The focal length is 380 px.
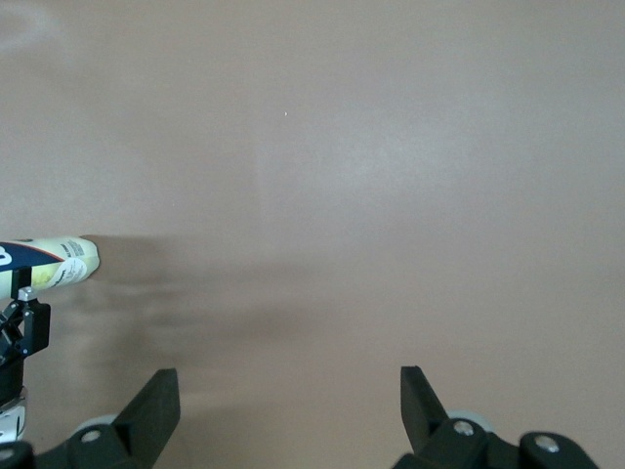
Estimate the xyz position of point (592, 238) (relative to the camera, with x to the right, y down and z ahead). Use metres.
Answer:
(0.444, 0.005, 0.598)

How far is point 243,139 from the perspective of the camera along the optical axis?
0.594 meters

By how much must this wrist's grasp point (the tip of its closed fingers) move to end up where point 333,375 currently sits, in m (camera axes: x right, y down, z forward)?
(0.042, 0.172, 0.463)

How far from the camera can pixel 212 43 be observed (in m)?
0.583

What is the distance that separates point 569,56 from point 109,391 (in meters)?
0.917

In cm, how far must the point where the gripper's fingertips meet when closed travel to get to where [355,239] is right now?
45.2

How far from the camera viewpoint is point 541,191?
0.593 meters

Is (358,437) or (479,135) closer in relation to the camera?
(479,135)

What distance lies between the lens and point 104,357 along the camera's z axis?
631 millimetres

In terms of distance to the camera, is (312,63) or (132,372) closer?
(312,63)

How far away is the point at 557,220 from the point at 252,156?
495 mm

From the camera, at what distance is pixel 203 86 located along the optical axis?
1.930 ft

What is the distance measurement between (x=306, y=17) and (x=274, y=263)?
1.264 ft

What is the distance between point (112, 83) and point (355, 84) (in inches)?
15.05

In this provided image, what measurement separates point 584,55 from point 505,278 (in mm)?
363

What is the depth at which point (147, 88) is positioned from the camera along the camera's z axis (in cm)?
59.0

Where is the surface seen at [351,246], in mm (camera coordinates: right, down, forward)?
(58, 17, 607)

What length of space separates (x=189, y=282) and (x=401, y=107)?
1.437 feet

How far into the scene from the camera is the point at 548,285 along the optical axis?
0.607 meters

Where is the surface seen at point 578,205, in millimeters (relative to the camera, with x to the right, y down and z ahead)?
(419, -48, 594)

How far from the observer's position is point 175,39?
1.913 feet

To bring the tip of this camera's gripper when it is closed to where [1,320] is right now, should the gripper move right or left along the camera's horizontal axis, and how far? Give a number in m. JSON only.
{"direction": "left", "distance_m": 0.362}

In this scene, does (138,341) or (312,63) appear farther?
(138,341)

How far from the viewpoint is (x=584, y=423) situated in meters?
0.626

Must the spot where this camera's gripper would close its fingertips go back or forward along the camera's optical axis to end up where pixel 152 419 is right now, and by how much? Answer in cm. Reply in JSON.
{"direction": "back", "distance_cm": 4.0}
